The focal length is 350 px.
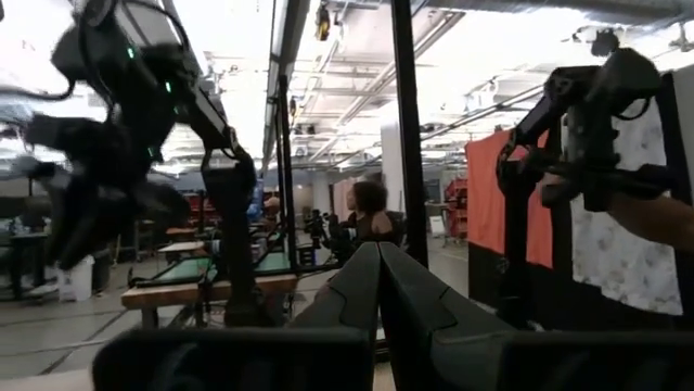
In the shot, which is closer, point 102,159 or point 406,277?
point 406,277

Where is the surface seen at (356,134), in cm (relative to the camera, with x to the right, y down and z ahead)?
(11.0, -99.4, 543.0)

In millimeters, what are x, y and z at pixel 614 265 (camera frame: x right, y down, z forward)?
(1522, 383, 1993)

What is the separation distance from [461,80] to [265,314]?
470.6 centimetres

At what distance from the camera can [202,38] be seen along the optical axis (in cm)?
365.0

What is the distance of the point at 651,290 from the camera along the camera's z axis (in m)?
1.722

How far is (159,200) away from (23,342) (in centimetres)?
390.3

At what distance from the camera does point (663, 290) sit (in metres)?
1.635

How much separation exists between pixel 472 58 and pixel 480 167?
1.524 metres

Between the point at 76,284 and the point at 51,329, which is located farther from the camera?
the point at 76,284

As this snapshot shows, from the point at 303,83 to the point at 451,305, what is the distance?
4993mm

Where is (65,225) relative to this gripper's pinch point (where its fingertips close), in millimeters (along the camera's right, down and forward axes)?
(-278, 6, 219)

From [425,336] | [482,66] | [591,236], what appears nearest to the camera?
[425,336]

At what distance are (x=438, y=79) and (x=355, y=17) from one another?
153.3cm

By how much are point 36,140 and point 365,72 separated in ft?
15.494

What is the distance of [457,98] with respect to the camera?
5.139m

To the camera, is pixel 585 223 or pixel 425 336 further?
pixel 585 223

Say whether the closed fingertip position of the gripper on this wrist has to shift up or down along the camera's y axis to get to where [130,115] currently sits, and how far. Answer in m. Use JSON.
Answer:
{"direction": "up", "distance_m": 0.102}

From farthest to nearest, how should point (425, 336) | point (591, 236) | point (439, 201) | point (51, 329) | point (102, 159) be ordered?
point (439, 201) → point (51, 329) → point (591, 236) → point (102, 159) → point (425, 336)

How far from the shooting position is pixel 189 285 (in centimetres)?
170.4

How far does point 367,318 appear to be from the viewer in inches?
2.41

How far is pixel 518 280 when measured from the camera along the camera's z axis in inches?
32.76

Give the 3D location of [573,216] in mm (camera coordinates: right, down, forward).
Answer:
(1477, 119, 2297)

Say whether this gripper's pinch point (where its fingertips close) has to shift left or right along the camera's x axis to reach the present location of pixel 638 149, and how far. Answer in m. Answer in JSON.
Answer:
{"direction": "right", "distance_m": 1.463}

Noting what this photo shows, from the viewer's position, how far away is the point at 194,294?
1638 mm

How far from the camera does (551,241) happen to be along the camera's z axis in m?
2.564

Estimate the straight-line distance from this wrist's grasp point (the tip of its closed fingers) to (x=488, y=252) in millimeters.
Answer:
3422
